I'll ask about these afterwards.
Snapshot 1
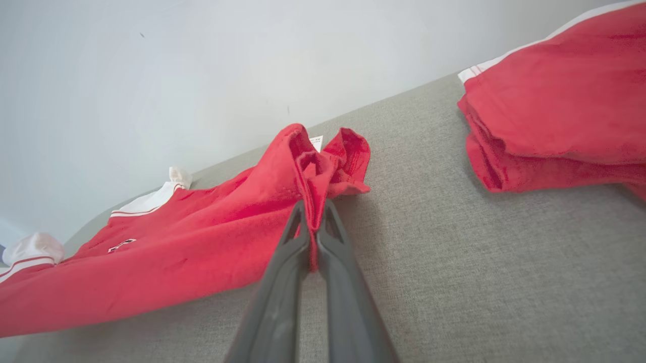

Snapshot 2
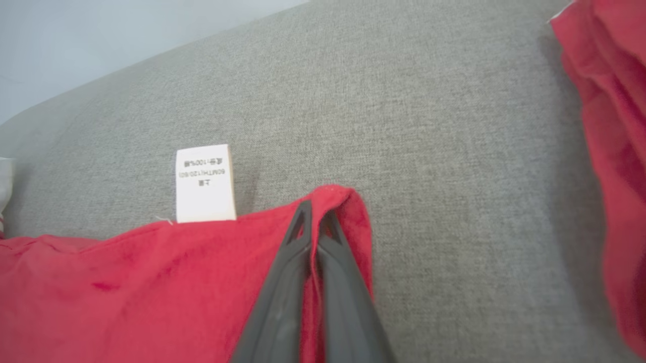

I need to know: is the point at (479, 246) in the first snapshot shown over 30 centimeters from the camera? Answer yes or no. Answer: no
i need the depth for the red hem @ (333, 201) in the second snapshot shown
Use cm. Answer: 9.4
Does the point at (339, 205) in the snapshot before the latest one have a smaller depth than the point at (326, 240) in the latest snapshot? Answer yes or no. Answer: no
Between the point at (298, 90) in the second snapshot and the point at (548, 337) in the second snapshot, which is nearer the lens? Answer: point at (548, 337) in the second snapshot
